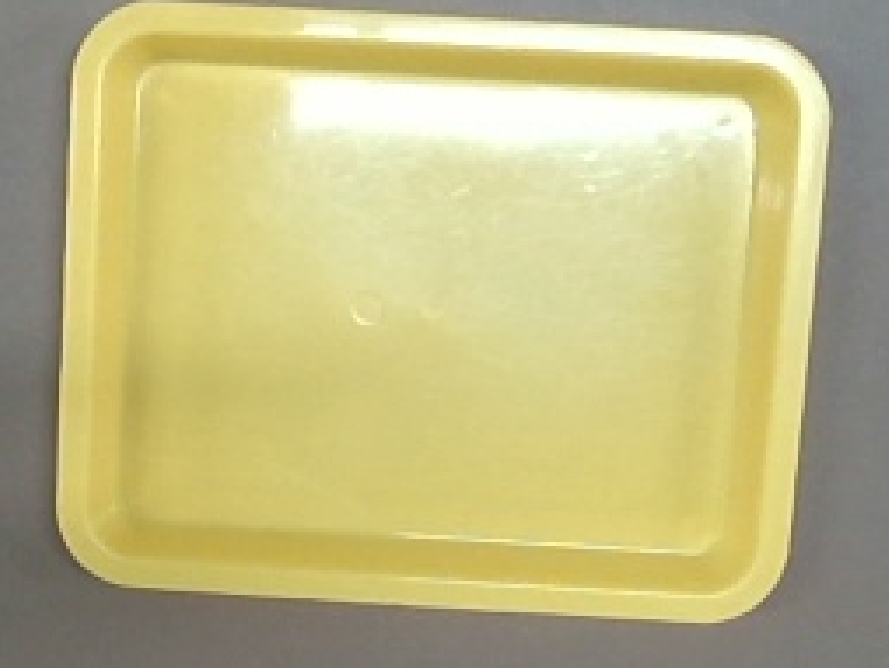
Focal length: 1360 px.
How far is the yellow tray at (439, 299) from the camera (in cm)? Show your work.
Real span: about 32.9 cm
Opposite edges: (69, 289), (806, 334)
Span in the image = sqrt((806 - 69)^2 + (334 - 289)^2) = 738 px
Depth = focal length * real span / span in the image = 1360 * 32.9 / 738 = 60.6 cm
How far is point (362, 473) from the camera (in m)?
0.640
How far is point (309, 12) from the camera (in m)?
0.598
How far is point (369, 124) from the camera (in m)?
0.623
